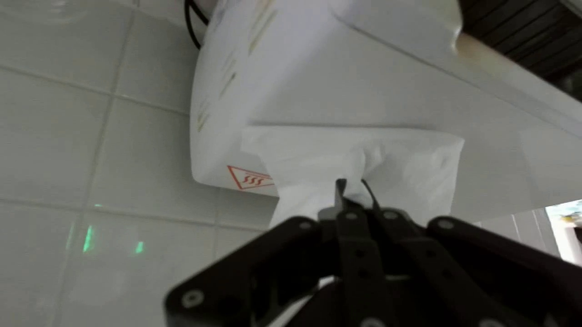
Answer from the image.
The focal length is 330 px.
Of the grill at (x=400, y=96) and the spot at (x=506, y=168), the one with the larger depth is the spot at (x=506, y=168).
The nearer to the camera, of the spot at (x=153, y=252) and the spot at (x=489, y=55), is the spot at (x=489, y=55).
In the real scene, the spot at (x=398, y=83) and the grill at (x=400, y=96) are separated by 1.1 centimeters, point to point.
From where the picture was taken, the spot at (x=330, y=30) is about 13.2 centimeters away.
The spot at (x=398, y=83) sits 15.7 centimeters from the camera.
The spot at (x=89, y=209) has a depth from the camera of 27.3 centimeters.
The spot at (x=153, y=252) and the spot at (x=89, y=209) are 6.3 centimeters apart.
